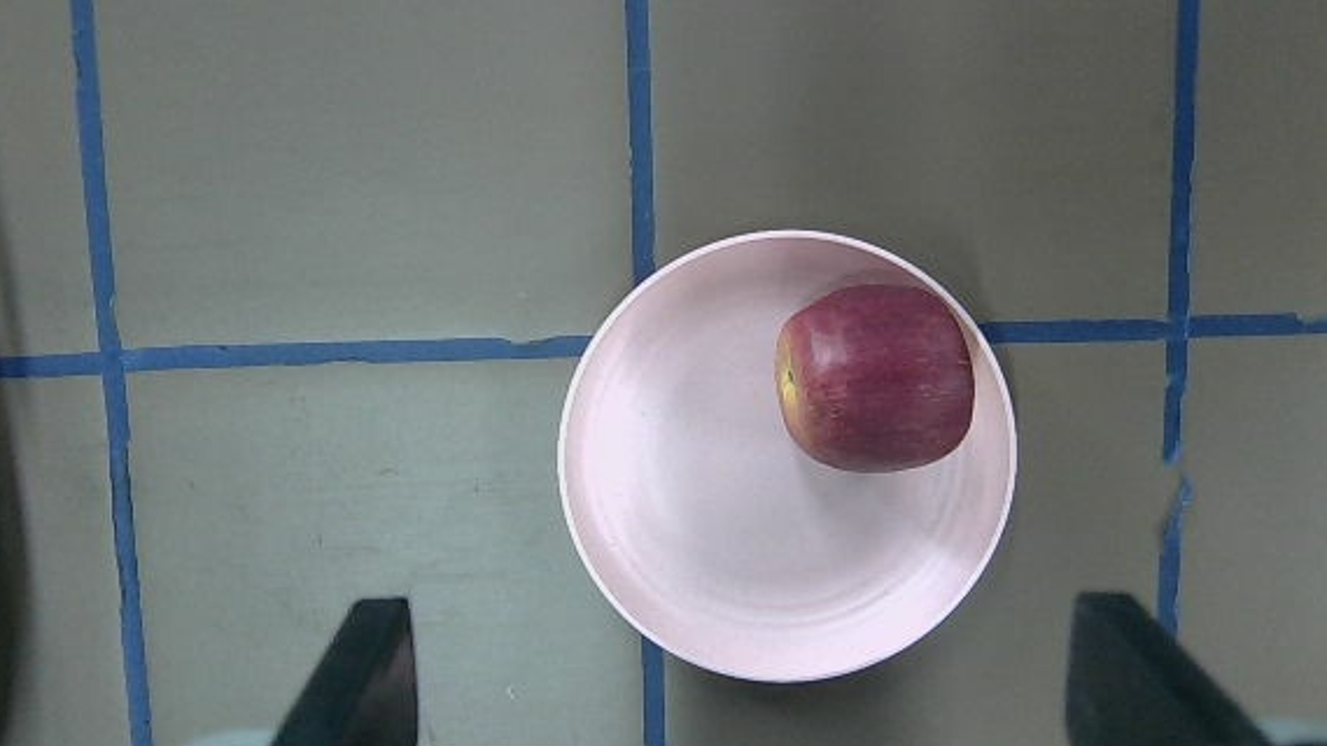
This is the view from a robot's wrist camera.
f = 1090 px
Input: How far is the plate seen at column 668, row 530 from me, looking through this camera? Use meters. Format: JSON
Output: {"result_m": 0.493}
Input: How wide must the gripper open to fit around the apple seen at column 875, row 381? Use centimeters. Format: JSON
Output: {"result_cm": 7.7}
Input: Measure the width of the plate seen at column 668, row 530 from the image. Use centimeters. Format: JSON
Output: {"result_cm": 19.7}
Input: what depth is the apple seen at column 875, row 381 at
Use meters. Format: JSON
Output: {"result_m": 0.412}
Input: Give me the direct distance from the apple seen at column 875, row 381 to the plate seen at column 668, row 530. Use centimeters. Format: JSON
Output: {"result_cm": 13.2}
